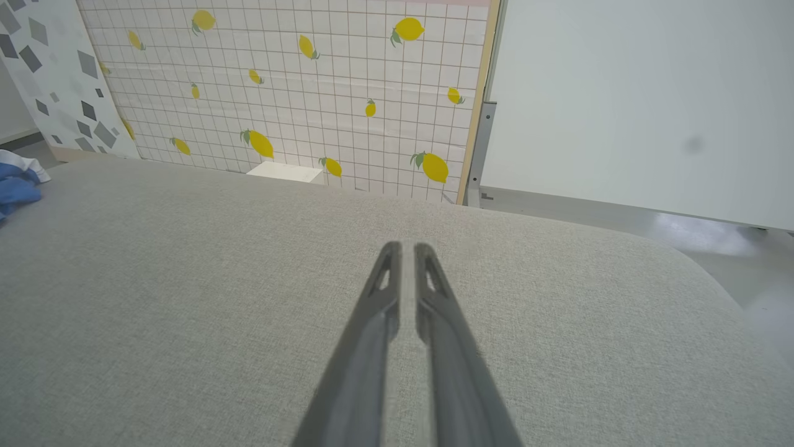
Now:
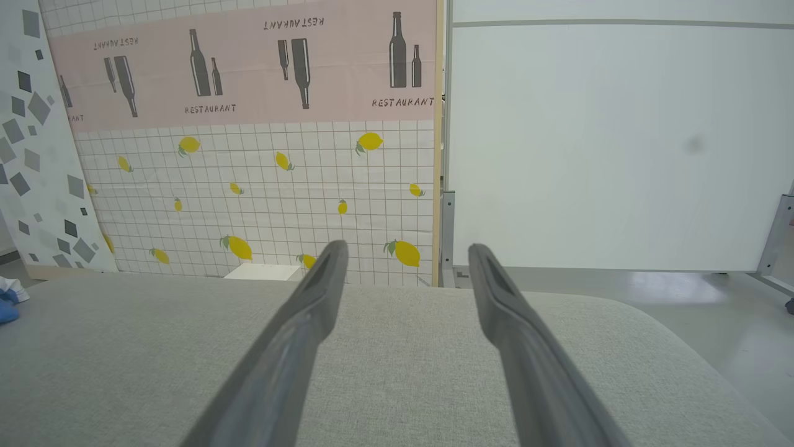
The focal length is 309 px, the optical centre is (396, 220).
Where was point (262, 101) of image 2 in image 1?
out of view
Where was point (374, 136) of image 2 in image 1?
[415, 23]
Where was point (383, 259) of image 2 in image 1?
[409, 171]
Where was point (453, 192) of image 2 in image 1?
[494, 104]
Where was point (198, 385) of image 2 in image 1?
[227, 281]
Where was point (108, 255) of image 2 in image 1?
[129, 141]
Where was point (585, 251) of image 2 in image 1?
[624, 185]
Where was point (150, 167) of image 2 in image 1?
[162, 46]
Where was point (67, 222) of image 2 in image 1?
[84, 104]
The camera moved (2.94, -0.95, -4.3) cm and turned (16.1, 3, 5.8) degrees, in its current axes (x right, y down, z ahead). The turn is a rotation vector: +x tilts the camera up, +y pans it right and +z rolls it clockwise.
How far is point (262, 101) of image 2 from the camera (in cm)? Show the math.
Match in image 1: out of view, so can't triangulate
Estimated depth ≈ 90.4 cm
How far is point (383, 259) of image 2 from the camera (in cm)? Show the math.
Match in image 1: (409, 171)
Lens distortion: small
With the camera's turn undone = (409, 171) rotated by (-16.1, -3, -5.8) degrees = (392, 258)
Parallax in x = 392 - 383 = 9 px, too small to triangulate
Estimated depth ≈ 100.6 cm
